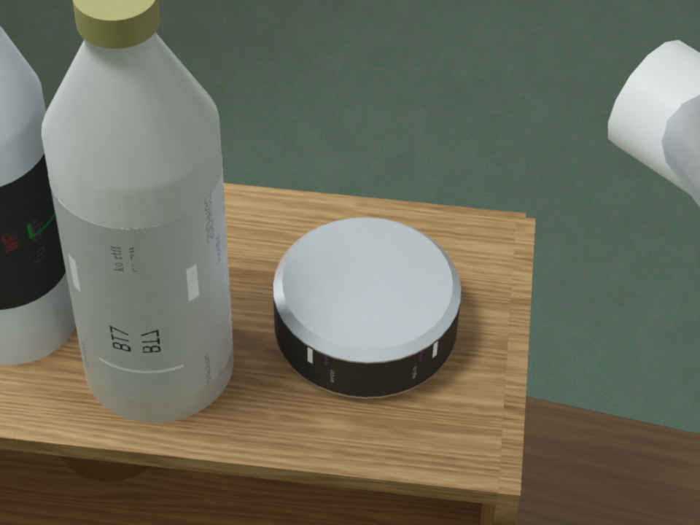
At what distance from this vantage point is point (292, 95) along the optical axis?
248.6 cm

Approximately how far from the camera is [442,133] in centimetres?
243.7

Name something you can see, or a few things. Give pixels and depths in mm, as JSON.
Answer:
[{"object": "can", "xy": [366, 307], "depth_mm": 690}]

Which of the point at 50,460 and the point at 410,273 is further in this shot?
the point at 50,460

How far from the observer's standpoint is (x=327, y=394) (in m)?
0.70

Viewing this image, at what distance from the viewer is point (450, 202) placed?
234.1 centimetres

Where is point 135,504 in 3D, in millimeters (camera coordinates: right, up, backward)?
(-115, -129, -831)

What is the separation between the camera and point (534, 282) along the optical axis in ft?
7.35

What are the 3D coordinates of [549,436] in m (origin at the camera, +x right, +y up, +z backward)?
(0.135, -0.118, -1.052)

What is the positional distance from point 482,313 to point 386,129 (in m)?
1.72

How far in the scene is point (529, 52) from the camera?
256.5 centimetres

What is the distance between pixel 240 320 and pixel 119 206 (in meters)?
0.16

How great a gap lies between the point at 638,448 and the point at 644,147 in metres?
0.35

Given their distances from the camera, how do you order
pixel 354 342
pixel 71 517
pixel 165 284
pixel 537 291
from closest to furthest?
pixel 165 284
pixel 354 342
pixel 71 517
pixel 537 291

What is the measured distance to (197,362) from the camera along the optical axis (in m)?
0.67

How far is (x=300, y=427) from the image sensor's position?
690 mm

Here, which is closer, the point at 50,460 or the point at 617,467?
the point at 50,460

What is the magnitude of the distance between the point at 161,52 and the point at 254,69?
197.2cm
